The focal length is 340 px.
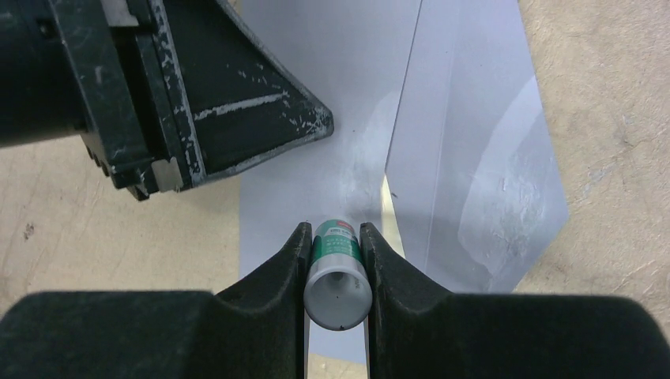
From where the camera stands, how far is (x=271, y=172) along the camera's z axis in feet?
0.64

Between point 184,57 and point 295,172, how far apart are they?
0.291ft

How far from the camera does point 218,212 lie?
0.681 ft

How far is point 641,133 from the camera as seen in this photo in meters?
0.16

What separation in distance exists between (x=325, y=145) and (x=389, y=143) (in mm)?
34

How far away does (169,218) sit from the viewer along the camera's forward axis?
215 mm

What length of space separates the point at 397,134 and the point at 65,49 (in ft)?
0.45

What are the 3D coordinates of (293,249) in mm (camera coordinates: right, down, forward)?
(-17, 19, 120)

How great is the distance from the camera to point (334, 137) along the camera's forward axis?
0.18 meters

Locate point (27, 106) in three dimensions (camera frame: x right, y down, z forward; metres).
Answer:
(-0.083, -0.023, 0.089)

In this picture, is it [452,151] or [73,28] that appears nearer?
[73,28]

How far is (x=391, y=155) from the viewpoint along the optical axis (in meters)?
0.18

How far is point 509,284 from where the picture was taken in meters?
0.18

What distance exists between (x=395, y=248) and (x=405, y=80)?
8.9cm

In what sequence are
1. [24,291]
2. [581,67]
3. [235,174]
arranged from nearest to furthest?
[235,174]
[581,67]
[24,291]

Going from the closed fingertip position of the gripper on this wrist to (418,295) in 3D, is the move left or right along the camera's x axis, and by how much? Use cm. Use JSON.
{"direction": "right", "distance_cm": 2.0}

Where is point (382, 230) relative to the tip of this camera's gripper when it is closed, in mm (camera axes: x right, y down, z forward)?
(25, -6, 42)

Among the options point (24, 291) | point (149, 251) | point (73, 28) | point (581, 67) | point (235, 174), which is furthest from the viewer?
point (24, 291)

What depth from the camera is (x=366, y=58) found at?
17.4 cm

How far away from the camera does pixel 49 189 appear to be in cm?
22.9

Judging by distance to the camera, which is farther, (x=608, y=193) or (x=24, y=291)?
(x=24, y=291)

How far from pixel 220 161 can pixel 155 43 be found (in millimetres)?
45

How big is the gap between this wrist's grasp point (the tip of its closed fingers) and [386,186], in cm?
5.4

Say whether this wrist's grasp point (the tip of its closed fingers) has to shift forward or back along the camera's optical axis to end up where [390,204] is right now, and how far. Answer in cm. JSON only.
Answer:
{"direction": "forward", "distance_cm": 3.8}

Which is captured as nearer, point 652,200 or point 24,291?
point 652,200

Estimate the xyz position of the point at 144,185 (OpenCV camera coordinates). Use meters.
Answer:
(-0.053, -0.002, 0.092)

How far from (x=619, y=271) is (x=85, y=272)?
32.7 cm
